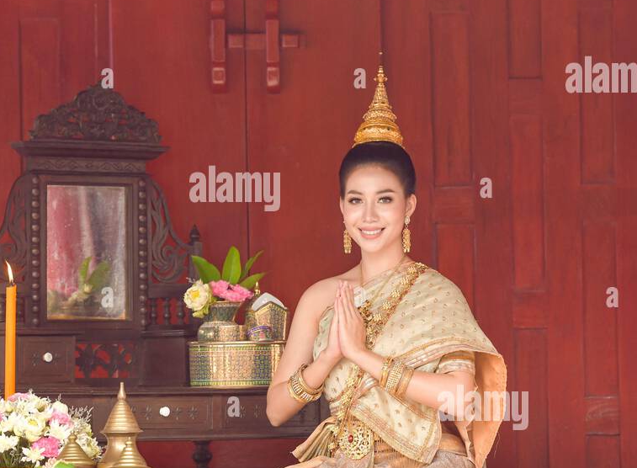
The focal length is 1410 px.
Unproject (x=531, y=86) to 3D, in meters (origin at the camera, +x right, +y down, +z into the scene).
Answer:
(0.87, -0.60, 5.82)

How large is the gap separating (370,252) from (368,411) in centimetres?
55

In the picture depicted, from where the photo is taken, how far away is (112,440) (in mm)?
3765

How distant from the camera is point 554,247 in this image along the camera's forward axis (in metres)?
5.79

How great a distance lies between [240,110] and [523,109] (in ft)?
3.79

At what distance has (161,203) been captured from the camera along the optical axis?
5.25 metres

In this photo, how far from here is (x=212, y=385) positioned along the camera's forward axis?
16.5 feet

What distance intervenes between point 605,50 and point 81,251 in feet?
7.56

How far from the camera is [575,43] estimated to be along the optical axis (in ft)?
19.1

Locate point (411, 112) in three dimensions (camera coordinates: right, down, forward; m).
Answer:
(0.38, -0.49, 5.76)

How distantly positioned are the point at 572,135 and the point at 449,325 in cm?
171

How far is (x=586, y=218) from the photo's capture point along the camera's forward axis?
19.1ft

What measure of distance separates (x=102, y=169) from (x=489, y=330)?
1.71m

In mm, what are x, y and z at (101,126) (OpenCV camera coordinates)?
(-801, -396, 5175)

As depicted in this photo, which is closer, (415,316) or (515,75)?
(415,316)

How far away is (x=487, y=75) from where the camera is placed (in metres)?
5.81

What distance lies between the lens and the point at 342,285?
14.3 ft

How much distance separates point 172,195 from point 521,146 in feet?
4.70

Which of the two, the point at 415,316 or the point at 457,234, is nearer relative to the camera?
the point at 415,316

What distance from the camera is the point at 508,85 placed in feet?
19.1
